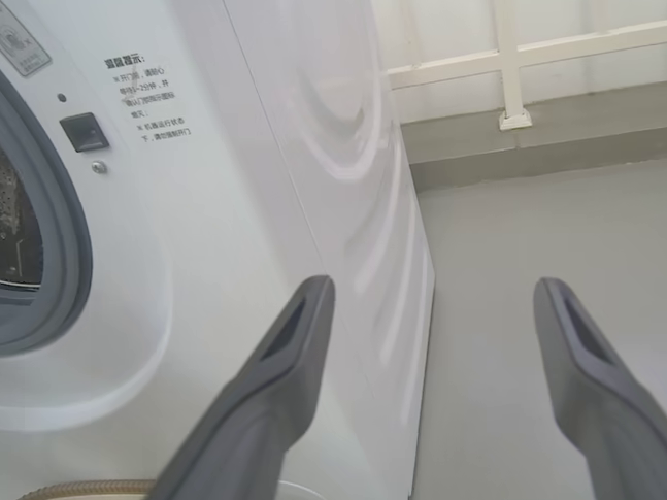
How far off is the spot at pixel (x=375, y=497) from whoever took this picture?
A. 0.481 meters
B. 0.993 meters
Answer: A
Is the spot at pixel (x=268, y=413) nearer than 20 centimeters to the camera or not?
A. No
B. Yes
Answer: B
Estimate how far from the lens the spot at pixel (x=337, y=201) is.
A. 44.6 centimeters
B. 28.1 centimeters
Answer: A
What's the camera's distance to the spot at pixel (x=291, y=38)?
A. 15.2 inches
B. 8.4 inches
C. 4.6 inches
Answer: A
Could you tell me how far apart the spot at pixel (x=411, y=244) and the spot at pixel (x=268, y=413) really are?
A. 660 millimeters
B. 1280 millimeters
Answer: A
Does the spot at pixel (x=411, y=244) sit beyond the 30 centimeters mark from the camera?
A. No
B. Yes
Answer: B
